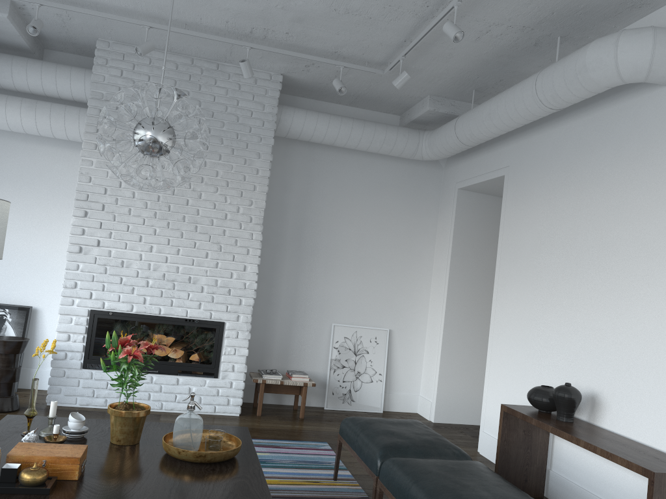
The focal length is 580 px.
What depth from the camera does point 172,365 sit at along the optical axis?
516cm

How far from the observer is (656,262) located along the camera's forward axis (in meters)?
3.33

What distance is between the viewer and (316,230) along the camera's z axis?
610 centimetres

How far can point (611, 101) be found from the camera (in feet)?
12.7

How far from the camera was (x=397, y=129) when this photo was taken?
586 centimetres

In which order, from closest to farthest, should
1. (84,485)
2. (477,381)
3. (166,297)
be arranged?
(84,485) → (166,297) → (477,381)

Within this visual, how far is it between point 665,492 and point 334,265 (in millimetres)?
3919

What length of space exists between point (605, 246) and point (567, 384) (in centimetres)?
93

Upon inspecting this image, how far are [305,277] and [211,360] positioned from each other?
136cm

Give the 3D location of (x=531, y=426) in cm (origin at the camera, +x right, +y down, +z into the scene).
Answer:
(137, 122, 397)

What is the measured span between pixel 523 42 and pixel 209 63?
276 cm

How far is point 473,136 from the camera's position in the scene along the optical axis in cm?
503

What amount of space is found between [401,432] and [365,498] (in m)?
0.52

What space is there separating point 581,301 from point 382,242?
265cm

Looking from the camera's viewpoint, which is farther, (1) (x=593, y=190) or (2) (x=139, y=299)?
(2) (x=139, y=299)

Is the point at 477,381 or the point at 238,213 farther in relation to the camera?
the point at 477,381

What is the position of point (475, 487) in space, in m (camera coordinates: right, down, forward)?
(0.64, 1.07, 2.59)

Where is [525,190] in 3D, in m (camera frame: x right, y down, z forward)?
(1.60, -0.49, 4.78)

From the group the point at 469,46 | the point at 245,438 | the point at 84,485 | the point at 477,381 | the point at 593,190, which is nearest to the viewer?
the point at 84,485

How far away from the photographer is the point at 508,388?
4.65 meters

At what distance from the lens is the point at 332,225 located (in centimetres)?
615

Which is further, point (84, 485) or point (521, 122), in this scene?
point (521, 122)

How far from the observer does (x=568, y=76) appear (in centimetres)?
366
